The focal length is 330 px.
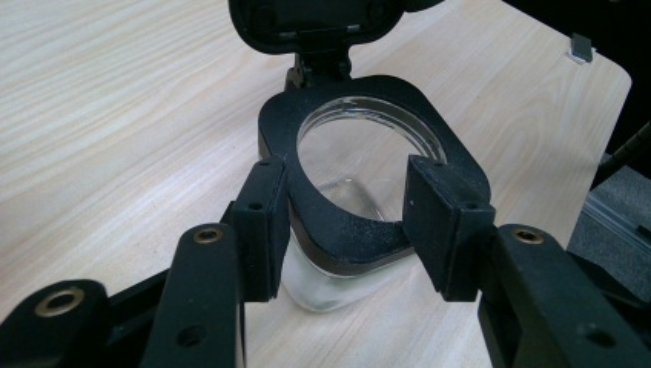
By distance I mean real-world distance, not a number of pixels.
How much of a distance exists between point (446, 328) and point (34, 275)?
20.3 centimetres

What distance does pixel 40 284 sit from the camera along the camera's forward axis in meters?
0.152

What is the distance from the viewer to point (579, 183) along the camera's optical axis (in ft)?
0.824

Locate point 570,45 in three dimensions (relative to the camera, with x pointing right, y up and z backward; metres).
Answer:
(0.273, 0.153, -0.364)

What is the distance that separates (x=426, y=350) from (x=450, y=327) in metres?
0.020

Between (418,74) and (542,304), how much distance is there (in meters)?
0.265

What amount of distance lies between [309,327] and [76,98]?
202mm

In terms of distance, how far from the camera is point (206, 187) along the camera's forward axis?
7.62 inches

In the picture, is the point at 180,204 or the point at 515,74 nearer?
the point at 180,204

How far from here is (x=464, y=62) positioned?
0.310 m

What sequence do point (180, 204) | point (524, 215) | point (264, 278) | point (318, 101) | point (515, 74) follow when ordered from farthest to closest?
1. point (515, 74)
2. point (524, 215)
3. point (180, 204)
4. point (318, 101)
5. point (264, 278)

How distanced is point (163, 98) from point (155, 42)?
0.201ft

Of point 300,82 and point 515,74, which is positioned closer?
point 300,82

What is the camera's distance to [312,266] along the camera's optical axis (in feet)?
0.366

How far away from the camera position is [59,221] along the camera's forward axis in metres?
0.168

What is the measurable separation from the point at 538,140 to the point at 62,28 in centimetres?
37.5

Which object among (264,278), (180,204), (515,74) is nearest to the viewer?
(264,278)

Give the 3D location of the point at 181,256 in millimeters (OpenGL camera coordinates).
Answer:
(-28, -15, -65)

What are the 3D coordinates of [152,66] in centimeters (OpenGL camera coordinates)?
(-12.3, 8.4, -23.7)

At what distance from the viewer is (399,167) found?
0.749 feet

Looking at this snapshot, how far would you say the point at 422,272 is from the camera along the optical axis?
18.9 cm

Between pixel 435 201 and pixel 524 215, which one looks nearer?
pixel 435 201

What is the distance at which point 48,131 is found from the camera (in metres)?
0.194
